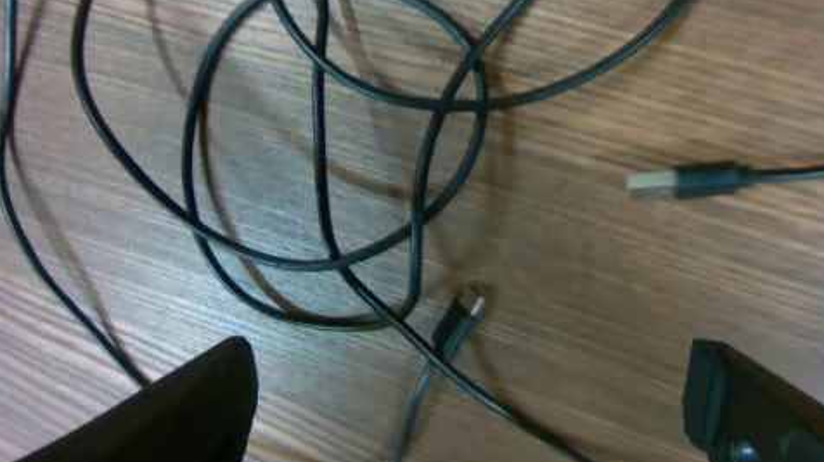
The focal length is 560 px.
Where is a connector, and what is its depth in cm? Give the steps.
Location: (714, 179)
Edges: (629, 189), (749, 174)
Size in pixels = sqrt((749 - 629)**2 + (189 - 174)**2) = 121 px
Physical size ~ 3.3 cm
Depth = focal length * physical size / size in pixels = 560 * 3.3 / 121 = 15.3 cm
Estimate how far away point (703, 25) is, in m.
0.15
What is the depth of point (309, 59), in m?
0.18
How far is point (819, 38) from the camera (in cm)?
14.7
